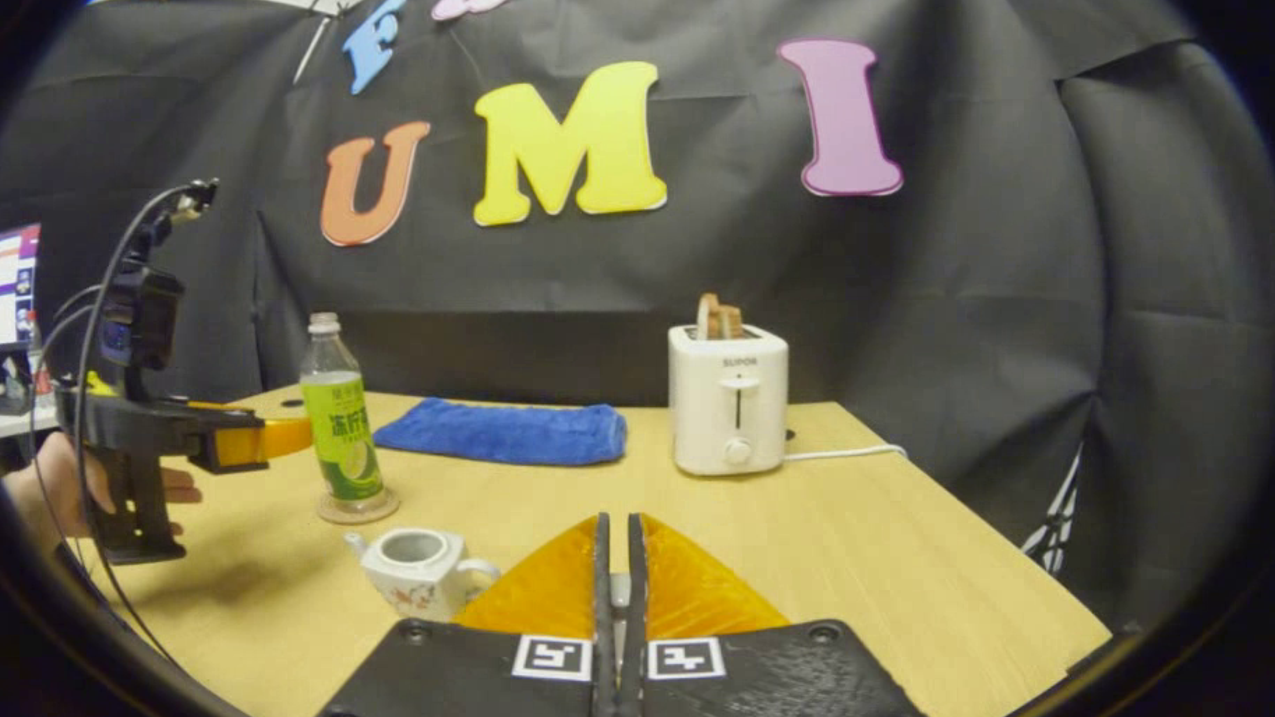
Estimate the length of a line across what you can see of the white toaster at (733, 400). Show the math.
Real span ≈ 12.5 cm
Edges: (670, 400), (786, 400)
Span in the image = 786 - 670 = 116 px
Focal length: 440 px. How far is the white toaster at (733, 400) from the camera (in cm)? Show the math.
Distance from the camera = focal length × real span / span in the image = 440 × 12.5 / 116 = 47.4 cm
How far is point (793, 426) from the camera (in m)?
0.59
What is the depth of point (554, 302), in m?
0.71
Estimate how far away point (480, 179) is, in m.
0.74
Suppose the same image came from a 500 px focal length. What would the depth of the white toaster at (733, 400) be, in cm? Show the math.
Distance from the camera = focal length × real span / span in the image = 500 × 12.5 / 116 = 53.9 cm
